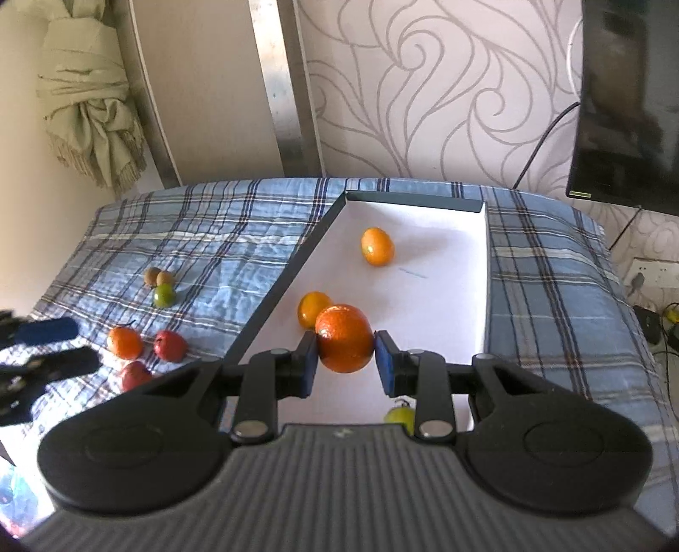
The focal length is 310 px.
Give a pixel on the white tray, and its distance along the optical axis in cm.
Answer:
[446,271], 30.0 cm

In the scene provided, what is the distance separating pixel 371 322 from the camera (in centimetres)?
26.6

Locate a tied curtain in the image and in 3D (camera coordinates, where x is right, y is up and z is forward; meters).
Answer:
[93,110], at (-0.522, 0.313, 0.440)

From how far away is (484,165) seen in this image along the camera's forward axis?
20.23 inches

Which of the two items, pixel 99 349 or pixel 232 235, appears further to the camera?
pixel 232 235

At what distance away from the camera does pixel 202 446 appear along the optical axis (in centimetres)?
4.6

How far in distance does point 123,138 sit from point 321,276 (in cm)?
58.2

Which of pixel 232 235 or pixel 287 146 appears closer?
pixel 232 235

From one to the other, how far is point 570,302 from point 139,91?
811mm

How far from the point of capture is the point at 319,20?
41.3 cm

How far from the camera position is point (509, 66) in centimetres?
38.7

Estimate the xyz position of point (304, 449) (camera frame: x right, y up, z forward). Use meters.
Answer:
(-0.007, -0.035, 0.050)

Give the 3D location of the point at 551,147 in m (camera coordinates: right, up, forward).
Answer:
(0.369, 0.203, 0.447)

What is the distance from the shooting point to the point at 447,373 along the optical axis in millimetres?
82

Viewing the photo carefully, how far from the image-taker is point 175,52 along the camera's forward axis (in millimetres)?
443

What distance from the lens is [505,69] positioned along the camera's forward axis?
1.289ft

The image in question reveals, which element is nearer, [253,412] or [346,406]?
[253,412]

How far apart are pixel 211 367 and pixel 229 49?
21.78 inches

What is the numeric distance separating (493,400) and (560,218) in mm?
395
